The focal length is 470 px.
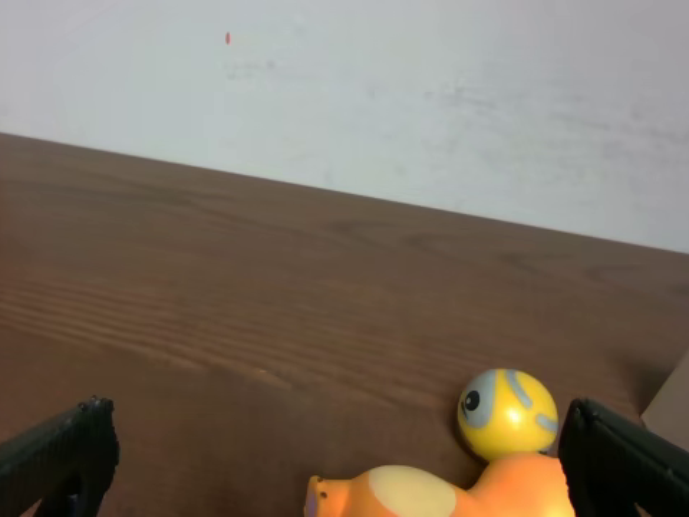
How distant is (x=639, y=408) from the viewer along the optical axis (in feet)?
1.172

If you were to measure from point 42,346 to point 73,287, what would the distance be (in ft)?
0.236

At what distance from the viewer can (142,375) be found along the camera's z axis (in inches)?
12.34

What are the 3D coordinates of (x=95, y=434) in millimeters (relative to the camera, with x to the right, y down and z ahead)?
(-48, 34, 87)

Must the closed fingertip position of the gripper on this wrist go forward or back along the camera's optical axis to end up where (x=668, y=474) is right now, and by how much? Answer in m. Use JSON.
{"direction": "back", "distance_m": 0.027}

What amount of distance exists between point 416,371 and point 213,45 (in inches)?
17.47

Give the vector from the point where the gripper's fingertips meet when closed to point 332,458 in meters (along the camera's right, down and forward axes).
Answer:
(-0.004, 0.087, 0.186)

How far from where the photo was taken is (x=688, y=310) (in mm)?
490

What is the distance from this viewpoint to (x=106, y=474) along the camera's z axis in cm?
9.2

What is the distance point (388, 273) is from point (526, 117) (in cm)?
25.8

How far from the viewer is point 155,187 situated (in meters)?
0.560

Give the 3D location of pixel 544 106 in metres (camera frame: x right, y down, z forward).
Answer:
(0.229, -0.174, 0.540)

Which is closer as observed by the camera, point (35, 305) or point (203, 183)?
point (35, 305)

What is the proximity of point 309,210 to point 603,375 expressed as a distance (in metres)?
0.347

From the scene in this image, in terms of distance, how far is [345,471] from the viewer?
275 millimetres

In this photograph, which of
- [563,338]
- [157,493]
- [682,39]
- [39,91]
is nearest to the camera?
[157,493]

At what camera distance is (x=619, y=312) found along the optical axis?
0.468 m

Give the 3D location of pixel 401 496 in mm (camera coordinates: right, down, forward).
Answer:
(24, 101, 198)

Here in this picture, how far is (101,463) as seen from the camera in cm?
8.9

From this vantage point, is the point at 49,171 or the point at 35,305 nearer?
the point at 35,305

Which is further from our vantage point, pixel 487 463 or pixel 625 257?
pixel 625 257

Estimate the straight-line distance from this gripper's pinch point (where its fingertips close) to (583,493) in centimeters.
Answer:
5.2

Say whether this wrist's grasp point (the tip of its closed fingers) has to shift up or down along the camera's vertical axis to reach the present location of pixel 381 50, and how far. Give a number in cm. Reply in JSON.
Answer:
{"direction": "up", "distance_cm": 27.0}

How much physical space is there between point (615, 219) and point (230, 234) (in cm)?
47.7

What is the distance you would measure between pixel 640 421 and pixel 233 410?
29.4 cm

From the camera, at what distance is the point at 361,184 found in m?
0.615

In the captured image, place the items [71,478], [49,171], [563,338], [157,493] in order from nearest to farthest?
[71,478]
[157,493]
[563,338]
[49,171]
